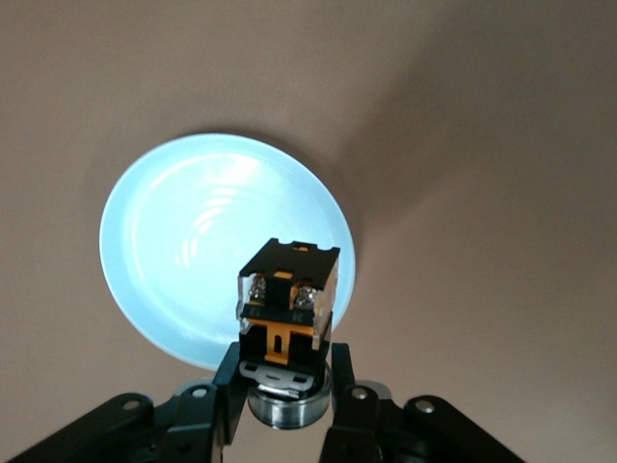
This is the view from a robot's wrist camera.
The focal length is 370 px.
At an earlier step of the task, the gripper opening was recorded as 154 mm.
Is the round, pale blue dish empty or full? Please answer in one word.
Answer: Empty
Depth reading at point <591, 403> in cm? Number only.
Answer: 31.9
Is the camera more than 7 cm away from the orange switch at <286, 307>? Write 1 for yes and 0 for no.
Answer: 1
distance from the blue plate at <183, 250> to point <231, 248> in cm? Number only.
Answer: 3.7
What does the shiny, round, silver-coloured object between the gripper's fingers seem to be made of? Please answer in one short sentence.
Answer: It seems to be made of metal.
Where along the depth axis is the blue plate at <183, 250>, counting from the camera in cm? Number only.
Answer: 28.0
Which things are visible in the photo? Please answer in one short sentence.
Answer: A pale blue round dish, a black and orange electrical component with a clear casing, a round metallic object and a black gripper are visible on a beige surface.
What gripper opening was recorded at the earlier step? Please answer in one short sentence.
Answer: The recorded gripper opening was 154 mm.
